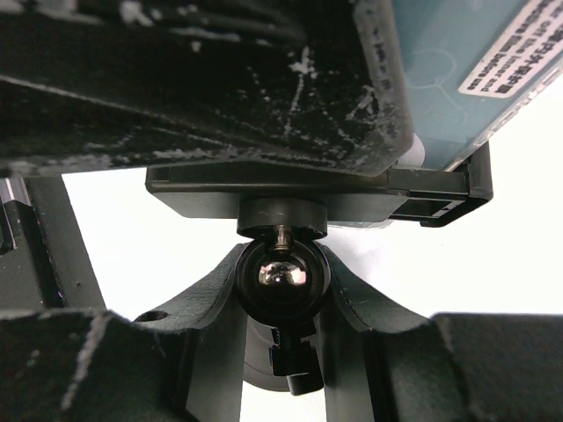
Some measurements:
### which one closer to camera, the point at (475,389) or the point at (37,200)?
The point at (475,389)

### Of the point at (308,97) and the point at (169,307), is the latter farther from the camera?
Yes

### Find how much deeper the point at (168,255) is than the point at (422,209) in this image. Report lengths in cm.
15.2 cm

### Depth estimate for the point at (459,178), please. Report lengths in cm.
10.7 cm

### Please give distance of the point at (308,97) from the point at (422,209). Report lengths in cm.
8.5 cm

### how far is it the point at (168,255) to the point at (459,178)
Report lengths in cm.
23.4 cm

